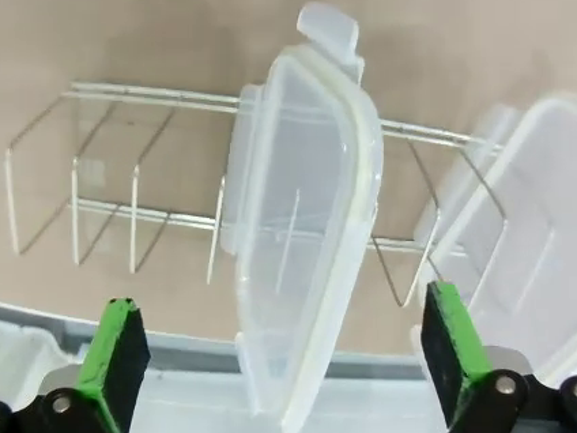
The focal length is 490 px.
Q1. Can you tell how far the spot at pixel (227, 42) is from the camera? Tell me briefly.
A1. Looks like 293 mm.

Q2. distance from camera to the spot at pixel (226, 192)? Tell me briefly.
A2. About 345 mm.

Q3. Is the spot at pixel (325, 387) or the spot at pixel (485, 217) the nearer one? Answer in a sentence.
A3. The closer one is the spot at pixel (485, 217).

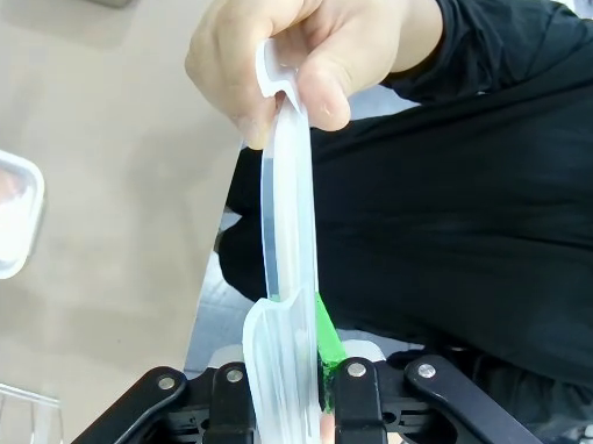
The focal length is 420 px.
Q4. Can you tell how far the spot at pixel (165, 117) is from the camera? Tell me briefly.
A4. Looks like 543 mm.

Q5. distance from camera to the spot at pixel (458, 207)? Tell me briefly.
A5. About 419 mm.

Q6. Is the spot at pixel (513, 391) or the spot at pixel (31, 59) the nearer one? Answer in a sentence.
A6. The closer one is the spot at pixel (513, 391).

